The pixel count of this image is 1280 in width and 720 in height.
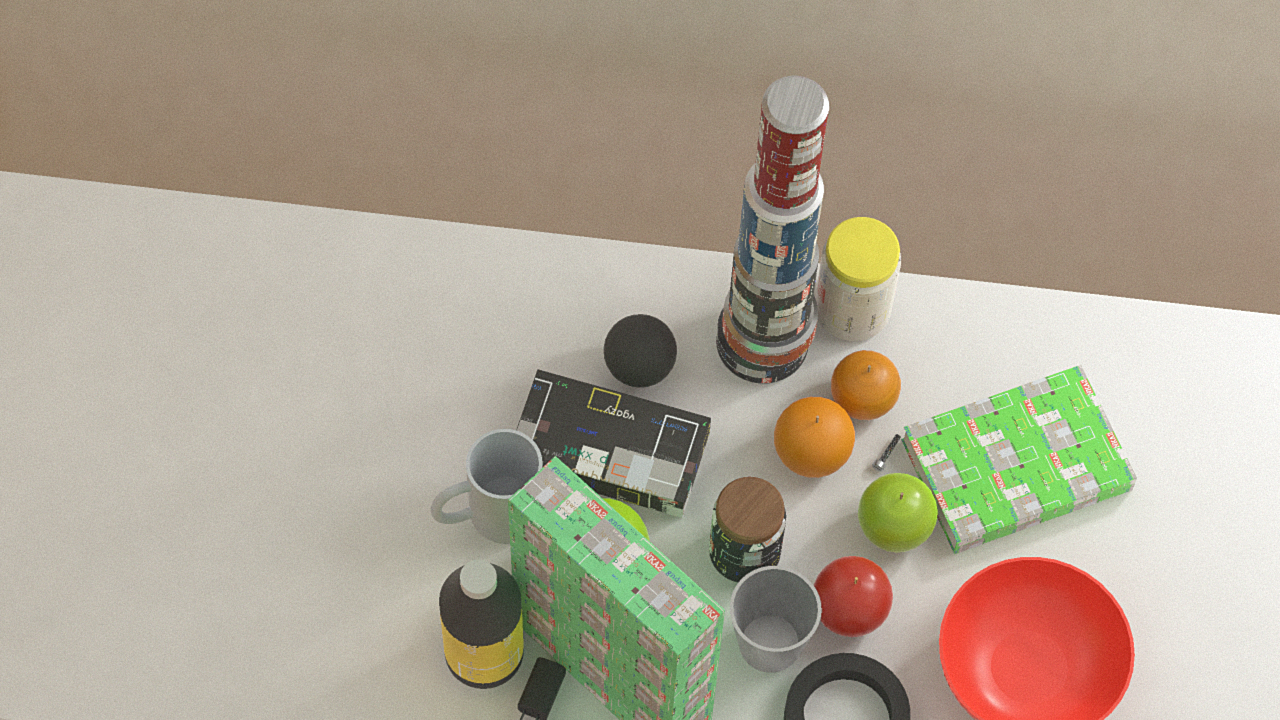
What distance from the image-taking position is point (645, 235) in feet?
10.789

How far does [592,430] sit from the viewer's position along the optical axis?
276.5 centimetres

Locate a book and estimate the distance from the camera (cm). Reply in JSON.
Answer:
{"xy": [1018, 458], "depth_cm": 276.9}

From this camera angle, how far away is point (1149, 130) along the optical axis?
297.4cm

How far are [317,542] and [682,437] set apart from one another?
0.338 m

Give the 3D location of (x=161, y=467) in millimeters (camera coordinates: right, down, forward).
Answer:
(-429, 96, 2780)

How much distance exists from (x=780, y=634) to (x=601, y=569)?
12.53 inches

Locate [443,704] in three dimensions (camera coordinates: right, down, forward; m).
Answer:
(-0.170, 0.299, 2.688)

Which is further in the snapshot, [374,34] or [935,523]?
[374,34]

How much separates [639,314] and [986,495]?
1.150ft

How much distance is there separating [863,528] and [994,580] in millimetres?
123

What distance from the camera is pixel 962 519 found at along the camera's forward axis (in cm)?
274.2

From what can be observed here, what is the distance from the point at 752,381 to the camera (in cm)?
282.0

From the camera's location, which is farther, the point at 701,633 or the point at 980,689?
the point at 980,689

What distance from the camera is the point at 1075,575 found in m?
2.701

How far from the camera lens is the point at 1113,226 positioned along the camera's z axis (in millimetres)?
3152

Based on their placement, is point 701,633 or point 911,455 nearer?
point 701,633

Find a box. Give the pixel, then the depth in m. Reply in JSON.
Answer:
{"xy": [611, 602], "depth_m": 2.455}

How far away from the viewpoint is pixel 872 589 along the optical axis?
2.674 meters
